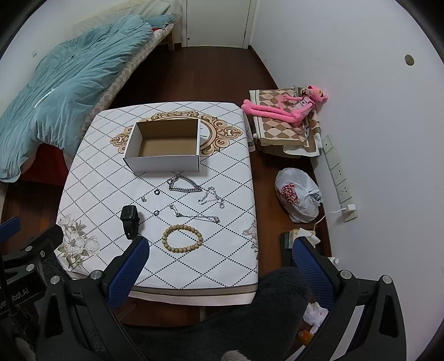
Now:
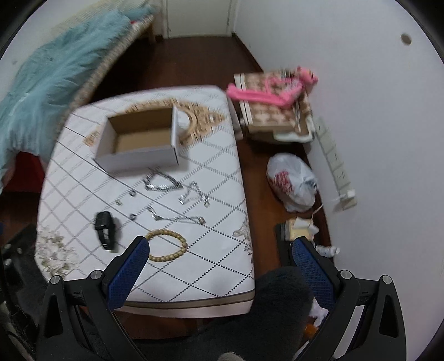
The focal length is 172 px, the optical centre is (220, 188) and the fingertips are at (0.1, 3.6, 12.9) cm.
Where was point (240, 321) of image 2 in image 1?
[243, 312]
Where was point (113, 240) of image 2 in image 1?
[136, 231]
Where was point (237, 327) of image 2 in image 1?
[240, 319]
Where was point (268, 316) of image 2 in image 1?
[269, 308]
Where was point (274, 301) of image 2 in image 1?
[275, 295]
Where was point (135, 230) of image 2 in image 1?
[157, 224]
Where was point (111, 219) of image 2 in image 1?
[136, 212]
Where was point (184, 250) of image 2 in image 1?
[200, 243]
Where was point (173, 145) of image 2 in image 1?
[198, 153]
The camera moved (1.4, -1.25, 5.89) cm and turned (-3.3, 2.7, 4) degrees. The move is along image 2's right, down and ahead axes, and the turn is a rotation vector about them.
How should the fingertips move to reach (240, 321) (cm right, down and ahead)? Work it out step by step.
In image 1: (243, 312)
Lens distortion: too large to triangulate
Depth by eye ≈ 24.9 cm
Right of the camera ≈ 3.6 cm
Down from the camera ≈ 24.9 cm
Offset = (right, down, depth) − fingertips = (3.6, 24.9, 24.9) − (0.1, 3.6, 12.9) = (3.5, 21.3, 12.0) cm
Between the fingers? no
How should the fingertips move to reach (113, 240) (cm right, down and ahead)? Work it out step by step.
In image 1: (136, 231)
Lens distortion: too large to triangulate
Depth by eye ≈ 28.0 cm
Right of the camera ≈ -21.2 cm
Down from the camera ≈ 10.1 cm
Offset = (right, down, depth) − fingertips = (-21.2, 10.1, 28.0) − (0.1, 3.6, 12.9) = (-21.3, 6.5, 15.1) cm
Between the fingers? no
